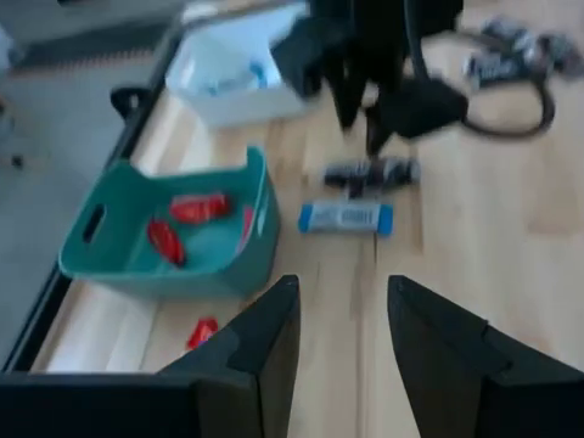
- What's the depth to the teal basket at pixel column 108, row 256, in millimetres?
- 426 millimetres
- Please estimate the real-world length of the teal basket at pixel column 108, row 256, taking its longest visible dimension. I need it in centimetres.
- 21.2 centimetres
